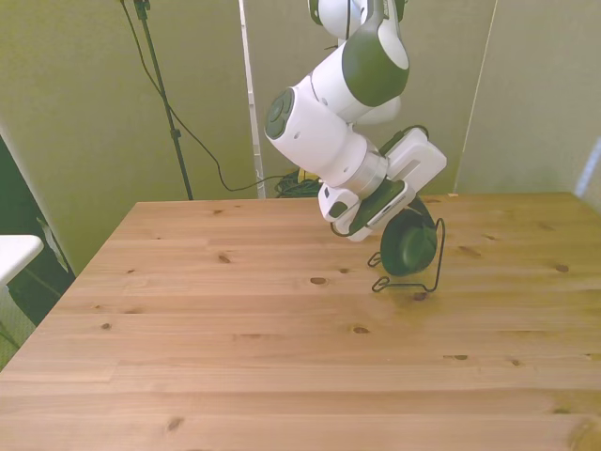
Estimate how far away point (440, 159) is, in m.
0.539
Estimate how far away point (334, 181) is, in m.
0.521
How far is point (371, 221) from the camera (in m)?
0.602
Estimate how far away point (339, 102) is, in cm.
50.2
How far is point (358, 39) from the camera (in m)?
0.453
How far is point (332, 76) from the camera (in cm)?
48.7
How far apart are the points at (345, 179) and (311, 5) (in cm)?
48.5
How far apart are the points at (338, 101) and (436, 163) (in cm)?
17.2
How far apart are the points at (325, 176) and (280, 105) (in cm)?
11.3
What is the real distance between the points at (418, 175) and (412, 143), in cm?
5.5
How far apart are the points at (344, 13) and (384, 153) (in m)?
0.257
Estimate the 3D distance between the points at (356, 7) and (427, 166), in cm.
27.4
